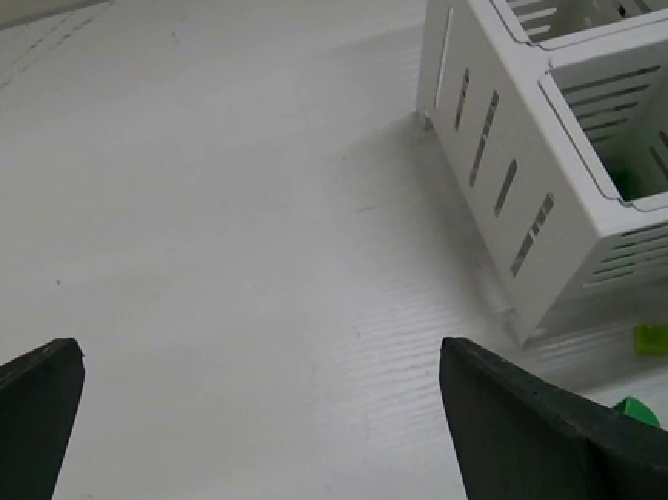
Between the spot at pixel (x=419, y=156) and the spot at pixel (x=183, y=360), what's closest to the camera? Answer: The nearer one is the spot at pixel (x=183, y=360).
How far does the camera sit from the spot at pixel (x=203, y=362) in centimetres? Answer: About 36.0 centimetres from the camera.
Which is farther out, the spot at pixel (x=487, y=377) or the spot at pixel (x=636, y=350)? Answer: The spot at pixel (x=636, y=350), it's more distant.
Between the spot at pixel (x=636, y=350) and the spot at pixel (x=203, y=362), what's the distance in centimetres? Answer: Roughly 25.0 centimetres.
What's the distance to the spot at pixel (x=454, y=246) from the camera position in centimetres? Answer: Its depth is about 39.1 centimetres.
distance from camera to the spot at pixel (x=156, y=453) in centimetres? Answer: About 33.5 centimetres.
